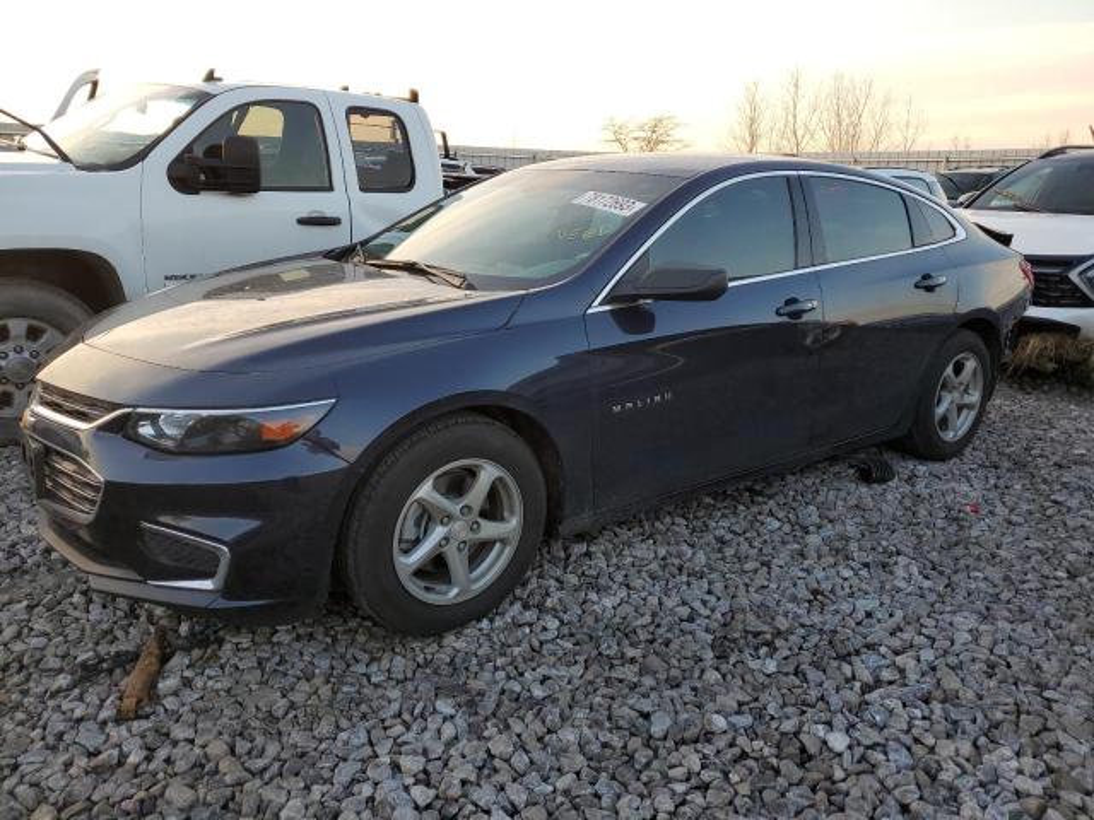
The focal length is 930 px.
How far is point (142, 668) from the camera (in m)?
2.902
